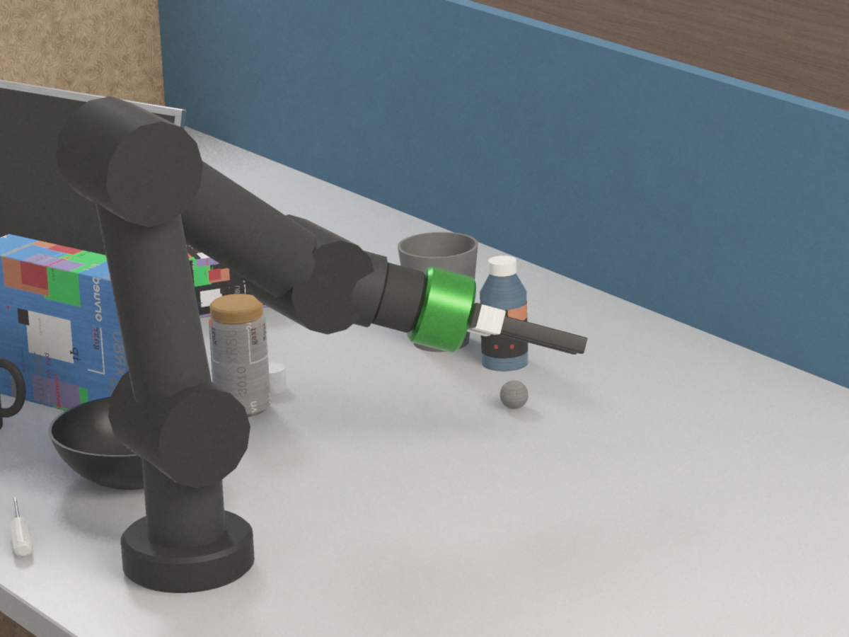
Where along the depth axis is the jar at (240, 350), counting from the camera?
about 304 cm

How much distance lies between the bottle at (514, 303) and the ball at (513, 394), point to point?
about 13 cm

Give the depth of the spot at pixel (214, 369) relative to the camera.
about 306 cm

